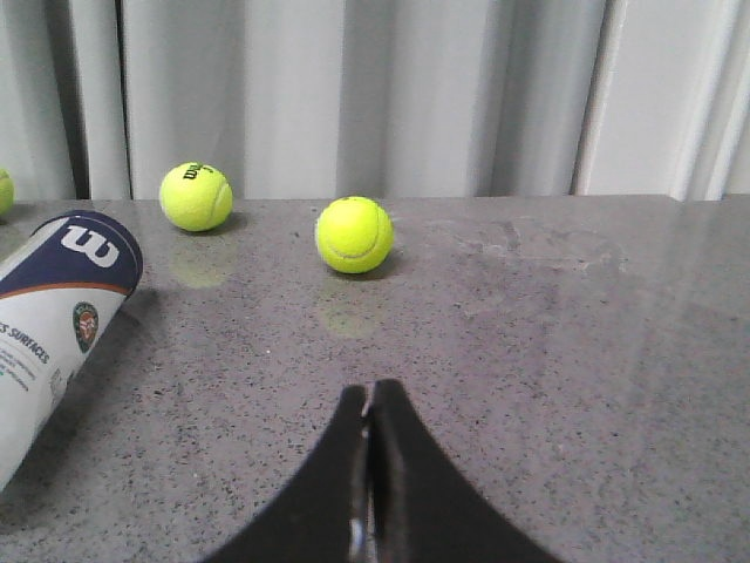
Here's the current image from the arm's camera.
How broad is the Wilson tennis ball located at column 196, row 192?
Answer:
6.7 centimetres
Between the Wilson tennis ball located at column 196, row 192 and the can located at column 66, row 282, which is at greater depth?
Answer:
the Wilson tennis ball
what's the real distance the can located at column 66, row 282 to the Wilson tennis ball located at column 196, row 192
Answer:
22.5 centimetres
